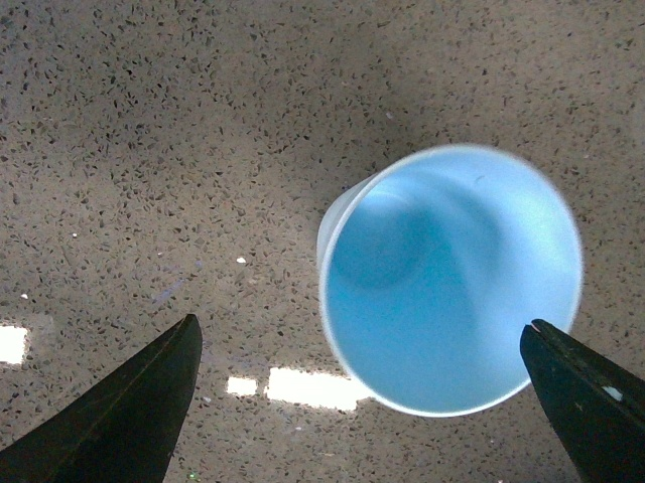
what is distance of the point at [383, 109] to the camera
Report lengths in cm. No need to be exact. 18 centimeters.
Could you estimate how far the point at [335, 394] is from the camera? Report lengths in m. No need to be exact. 0.20 meters.
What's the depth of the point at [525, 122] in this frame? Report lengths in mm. 194 millimeters.
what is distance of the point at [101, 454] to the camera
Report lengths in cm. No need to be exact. 6 centimeters.
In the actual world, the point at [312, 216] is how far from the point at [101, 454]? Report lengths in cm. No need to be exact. 13 centimeters.
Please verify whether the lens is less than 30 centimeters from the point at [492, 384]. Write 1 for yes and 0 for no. 1
